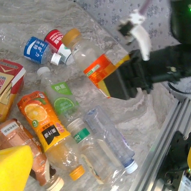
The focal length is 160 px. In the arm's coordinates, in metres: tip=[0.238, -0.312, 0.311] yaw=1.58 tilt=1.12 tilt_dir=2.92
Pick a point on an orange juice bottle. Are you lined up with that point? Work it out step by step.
Orange juice bottle: at (47, 127)
Where the gripper would land, going straight down: (47, 190)
Offset right in the image: about -0.030 m
Offset up in the image: about 0.105 m
Image right, in the arm's axes = (cos(yaw), sin(yaw)) = (cos(1.58), sin(1.58)) = (-0.009, 1.000)
Image up, in the arm's axes = (-sin(yaw), cos(yaw)) = (-1.000, -0.009)
Move = offset right * image right + offset up * image up = -0.030 * (-0.009, 1.000) + 0.105 * (-1.000, -0.009) = (-0.105, -0.031) m
New position = tip + move = (0.238, -0.312) + (-0.105, -0.031) = (0.133, -0.343) m
Length of the move = sqrt((-0.105)^2 + (-0.031)^2) = 0.109 m
Lined up (within 0.02 m)? 0.109 >= 0.02, so no
